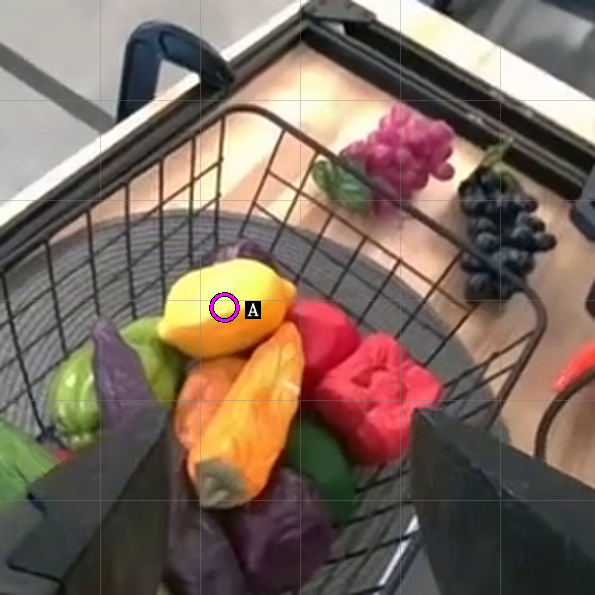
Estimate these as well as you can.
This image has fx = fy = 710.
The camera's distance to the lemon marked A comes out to 38.3 cm.
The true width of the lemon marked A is 6.1 cm.
